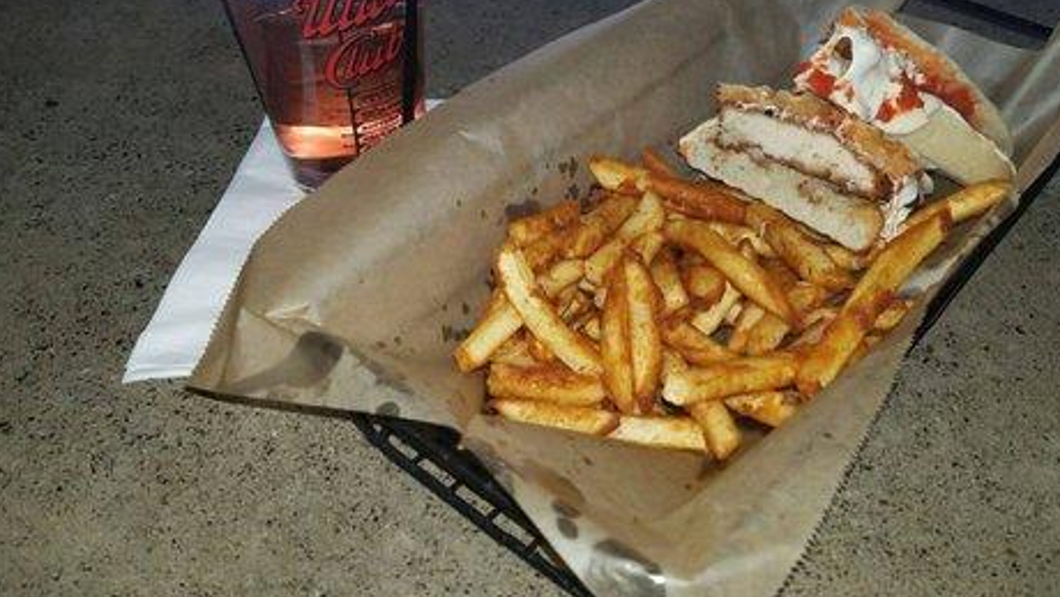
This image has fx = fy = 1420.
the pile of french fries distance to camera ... 54 centimeters.
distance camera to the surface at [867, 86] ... 62 centimeters.
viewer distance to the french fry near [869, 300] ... 52 centimeters.
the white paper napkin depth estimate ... 56 centimeters.
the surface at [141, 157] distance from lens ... 64 centimeters.
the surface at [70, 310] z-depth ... 56 centimeters.
